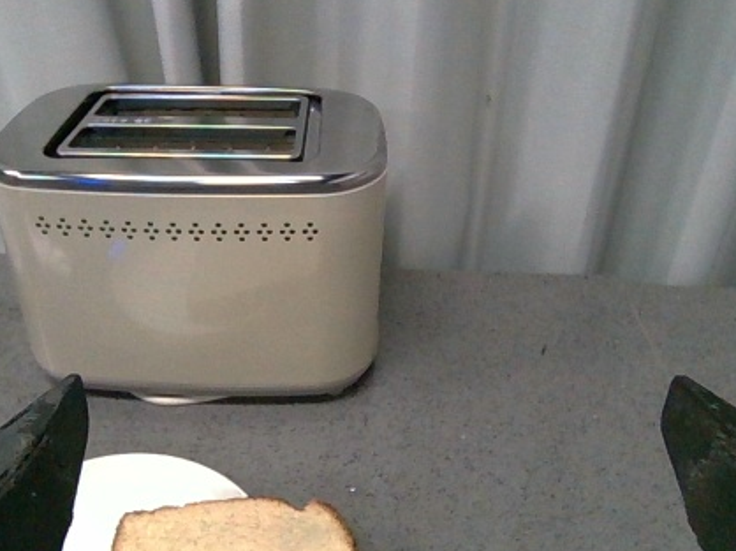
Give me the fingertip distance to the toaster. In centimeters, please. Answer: 32.6
